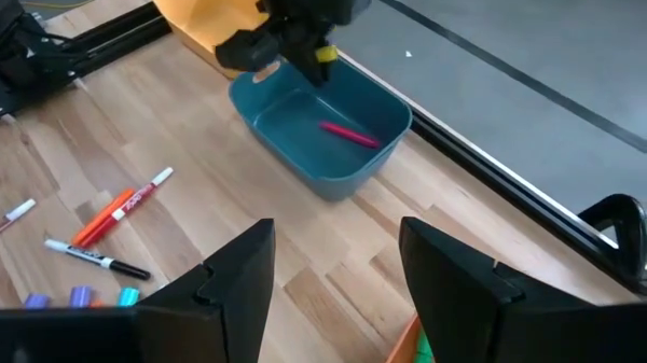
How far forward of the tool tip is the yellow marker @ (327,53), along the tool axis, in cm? around 28.6 cm
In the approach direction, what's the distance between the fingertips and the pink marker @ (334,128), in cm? around 38.0 cm
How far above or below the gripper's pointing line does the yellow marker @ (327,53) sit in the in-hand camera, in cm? up by 4.4 cm
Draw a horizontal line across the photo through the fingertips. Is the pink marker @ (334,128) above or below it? above
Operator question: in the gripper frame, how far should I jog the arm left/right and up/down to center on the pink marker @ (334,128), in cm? right by 2.6 cm and down by 5.8 cm
